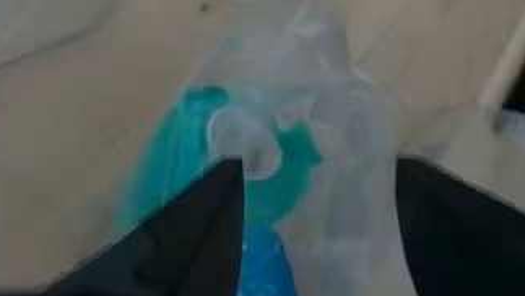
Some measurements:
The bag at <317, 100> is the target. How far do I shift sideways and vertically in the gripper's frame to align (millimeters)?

right by 12 mm; down by 38 mm

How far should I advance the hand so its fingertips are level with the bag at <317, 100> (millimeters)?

~144 mm

